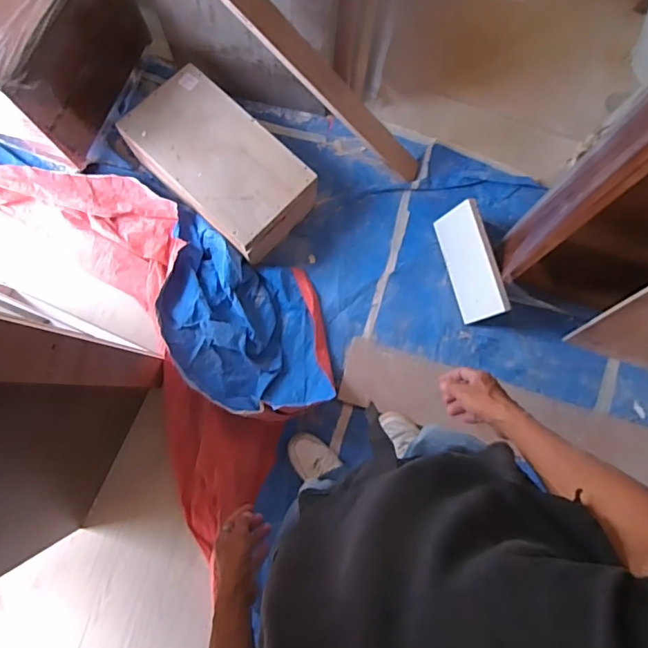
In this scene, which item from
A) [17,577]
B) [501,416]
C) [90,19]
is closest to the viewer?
[501,416]

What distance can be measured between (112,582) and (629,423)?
56.52 inches

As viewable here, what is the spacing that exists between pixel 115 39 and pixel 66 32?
20.2 cm

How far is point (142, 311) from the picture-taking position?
1434mm

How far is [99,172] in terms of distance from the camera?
59.17 inches

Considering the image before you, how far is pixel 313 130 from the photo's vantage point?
1.552 metres

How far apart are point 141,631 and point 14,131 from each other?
4.923 feet

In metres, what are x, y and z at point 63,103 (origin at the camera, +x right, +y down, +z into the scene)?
(-0.652, -0.553, 1.196)

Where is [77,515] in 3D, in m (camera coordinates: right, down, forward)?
(-0.645, 0.486, 1.364)

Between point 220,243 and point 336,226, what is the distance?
1.128 ft

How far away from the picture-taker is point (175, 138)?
133.6 centimetres

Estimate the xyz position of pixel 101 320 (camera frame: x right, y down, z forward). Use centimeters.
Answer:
(-63.6, -1.8, 143.7)

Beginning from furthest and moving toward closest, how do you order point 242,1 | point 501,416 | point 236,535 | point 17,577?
point 17,577, point 242,1, point 236,535, point 501,416

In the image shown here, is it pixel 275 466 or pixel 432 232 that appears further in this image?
pixel 432 232

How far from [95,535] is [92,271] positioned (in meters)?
0.709

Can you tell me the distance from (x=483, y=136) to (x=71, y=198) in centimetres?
127.7

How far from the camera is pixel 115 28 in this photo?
127.4 centimetres

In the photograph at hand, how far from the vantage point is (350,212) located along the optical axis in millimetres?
1474

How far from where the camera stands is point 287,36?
44.57 inches

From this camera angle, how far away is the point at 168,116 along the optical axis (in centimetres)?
133.5

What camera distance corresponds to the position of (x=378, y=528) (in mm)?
379

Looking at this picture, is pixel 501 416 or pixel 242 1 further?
pixel 242 1
